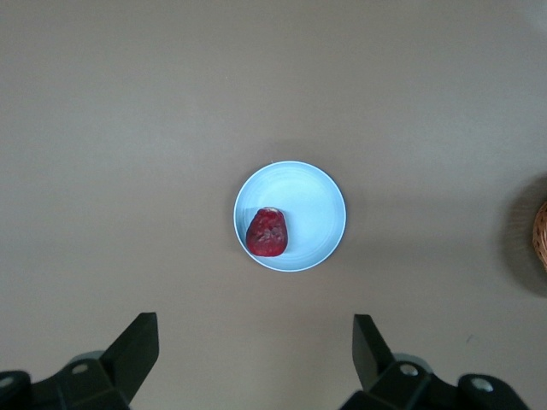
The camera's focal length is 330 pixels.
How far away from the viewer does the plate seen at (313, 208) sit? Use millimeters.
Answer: 603 mm
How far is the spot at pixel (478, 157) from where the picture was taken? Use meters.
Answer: 0.603 m
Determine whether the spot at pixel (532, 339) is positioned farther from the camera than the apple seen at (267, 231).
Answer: Yes
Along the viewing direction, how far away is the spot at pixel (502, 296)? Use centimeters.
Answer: 63.9 cm
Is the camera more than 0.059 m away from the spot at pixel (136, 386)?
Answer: Yes
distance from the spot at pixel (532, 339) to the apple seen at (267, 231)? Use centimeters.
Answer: 57.8 cm
